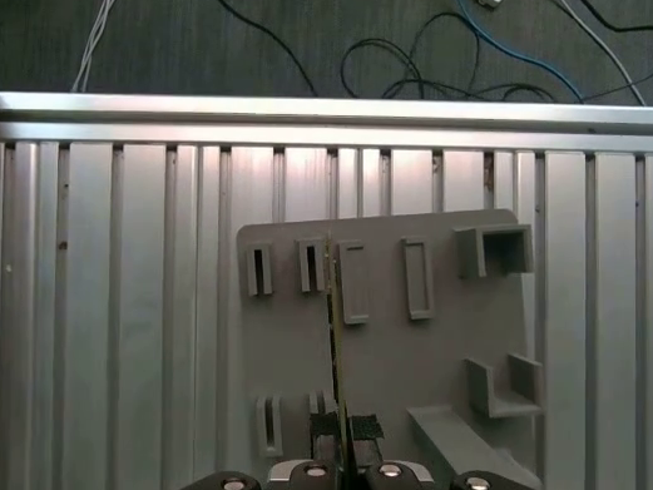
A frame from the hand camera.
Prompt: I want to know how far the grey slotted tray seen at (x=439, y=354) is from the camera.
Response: approx. 365 mm

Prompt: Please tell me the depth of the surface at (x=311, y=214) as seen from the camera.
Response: approx. 370 mm

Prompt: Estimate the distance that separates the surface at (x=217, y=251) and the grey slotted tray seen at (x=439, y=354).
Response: approx. 179 mm

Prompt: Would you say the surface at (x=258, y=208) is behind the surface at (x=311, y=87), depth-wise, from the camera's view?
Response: no

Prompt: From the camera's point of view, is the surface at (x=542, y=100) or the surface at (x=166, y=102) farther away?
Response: the surface at (x=542, y=100)

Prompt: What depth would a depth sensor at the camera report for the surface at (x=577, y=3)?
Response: approx. 1274 mm

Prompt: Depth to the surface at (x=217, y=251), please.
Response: approx. 366 mm

